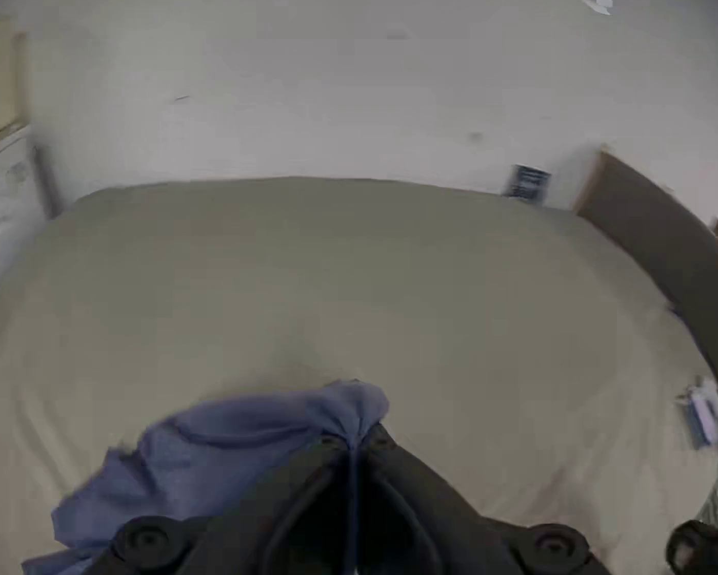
Query: distance from camera to the surface at x=164, y=196?
Result: approximately 0.724 meters
Query: Camera-to-surface at x=471, y=165 range?
Result: approximately 0.947 meters
Query: Is the surface at x=389, y=88 farther from the camera than the surface at x=573, y=295, or is it the other way around?
Result: the surface at x=389, y=88
Query: How far away does the surface at x=236, y=276 sit from the point where this was shot?
Result: approximately 0.492 meters
Query: Which lies at a shorter distance from the camera: the surface at x=451, y=338 or the surface at x=215, y=387?
Result: the surface at x=215, y=387
Query: What's the 3D distance the surface at x=164, y=196 to the surface at x=451, y=338?
Result: approximately 0.860 meters
Query: how far is it the surface at x=471, y=165 to the surface at x=389, y=88
Result: approximately 0.403 meters
